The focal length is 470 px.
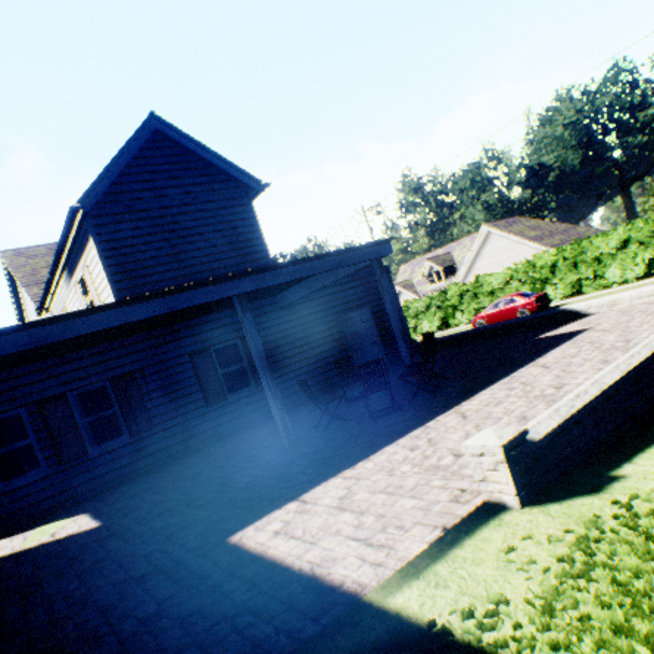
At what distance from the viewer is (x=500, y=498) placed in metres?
4.42

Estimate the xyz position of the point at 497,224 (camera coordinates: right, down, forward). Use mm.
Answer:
(15783, -9373, 46641)

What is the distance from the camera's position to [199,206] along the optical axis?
565 inches

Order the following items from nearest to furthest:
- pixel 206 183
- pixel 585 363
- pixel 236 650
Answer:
pixel 236 650 < pixel 585 363 < pixel 206 183

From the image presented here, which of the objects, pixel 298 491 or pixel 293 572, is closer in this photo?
pixel 293 572

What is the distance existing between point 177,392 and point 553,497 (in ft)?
34.1

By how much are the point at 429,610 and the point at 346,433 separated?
554 centimetres

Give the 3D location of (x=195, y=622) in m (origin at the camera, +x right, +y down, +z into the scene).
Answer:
(-1.10, 2.47, 3.66)

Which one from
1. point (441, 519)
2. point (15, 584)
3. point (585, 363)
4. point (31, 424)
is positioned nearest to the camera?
point (441, 519)

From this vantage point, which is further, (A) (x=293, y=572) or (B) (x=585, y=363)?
(B) (x=585, y=363)

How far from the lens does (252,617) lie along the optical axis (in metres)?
3.48

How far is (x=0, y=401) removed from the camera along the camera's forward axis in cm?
1022

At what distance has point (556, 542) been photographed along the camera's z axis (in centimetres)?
362

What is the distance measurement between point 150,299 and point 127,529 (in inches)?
147

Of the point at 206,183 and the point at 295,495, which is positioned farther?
the point at 206,183

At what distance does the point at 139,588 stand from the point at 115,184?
11.3 meters

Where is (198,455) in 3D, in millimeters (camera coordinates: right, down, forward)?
(-3261, 3266, 11446)

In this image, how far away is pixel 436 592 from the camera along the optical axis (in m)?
3.31

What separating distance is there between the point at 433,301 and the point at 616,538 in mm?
36950

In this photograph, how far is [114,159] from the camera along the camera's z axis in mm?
12481

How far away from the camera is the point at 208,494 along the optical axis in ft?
24.7

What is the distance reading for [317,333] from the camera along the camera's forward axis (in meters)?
16.0

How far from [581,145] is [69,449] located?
94270mm
